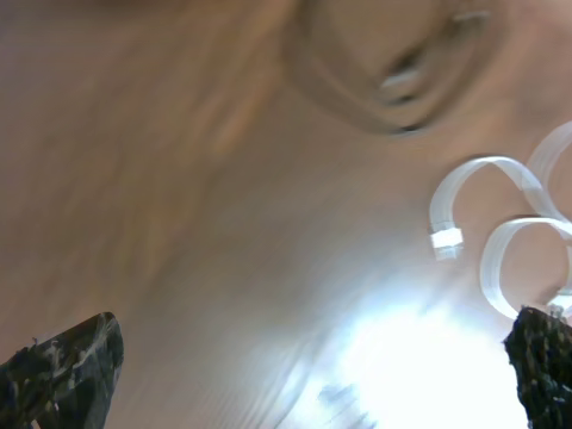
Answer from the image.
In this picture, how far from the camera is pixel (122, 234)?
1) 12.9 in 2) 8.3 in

1

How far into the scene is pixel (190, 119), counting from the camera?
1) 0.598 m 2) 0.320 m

2

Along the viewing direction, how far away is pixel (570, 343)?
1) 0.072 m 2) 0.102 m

1

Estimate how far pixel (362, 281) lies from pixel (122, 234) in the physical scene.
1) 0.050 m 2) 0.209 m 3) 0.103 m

2

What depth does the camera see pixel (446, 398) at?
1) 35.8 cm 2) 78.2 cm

1

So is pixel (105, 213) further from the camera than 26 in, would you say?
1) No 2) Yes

1

